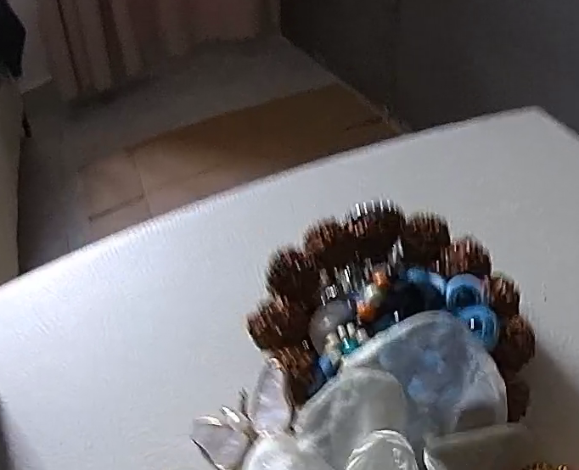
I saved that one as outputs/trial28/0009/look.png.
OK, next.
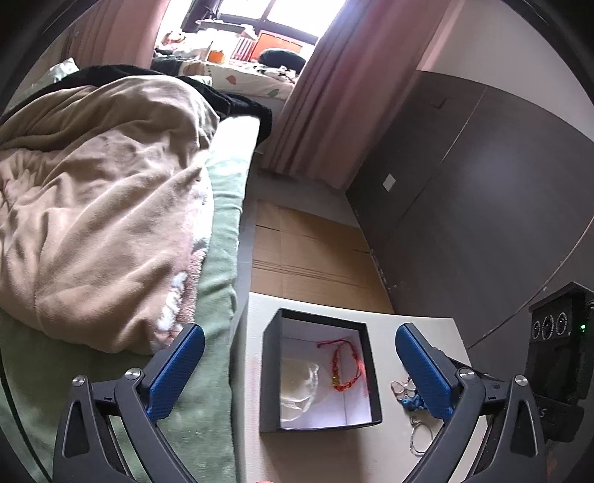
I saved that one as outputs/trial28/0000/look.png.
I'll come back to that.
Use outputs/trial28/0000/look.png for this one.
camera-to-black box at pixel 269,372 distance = 19.4 centimeters
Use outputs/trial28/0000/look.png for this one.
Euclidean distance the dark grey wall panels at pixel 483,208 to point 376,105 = 97.3 centimeters
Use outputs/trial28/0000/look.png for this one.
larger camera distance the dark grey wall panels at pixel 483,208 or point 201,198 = the dark grey wall panels at pixel 483,208
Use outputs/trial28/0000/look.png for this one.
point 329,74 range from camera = 102.9 centimeters
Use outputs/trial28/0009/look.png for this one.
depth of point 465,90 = 90.0 centimeters
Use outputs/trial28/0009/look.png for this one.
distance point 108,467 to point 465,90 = 90.1 centimeters
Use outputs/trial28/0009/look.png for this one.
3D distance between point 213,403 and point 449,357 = 8.4 centimeters
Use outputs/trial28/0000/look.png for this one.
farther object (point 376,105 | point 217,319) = point 376,105
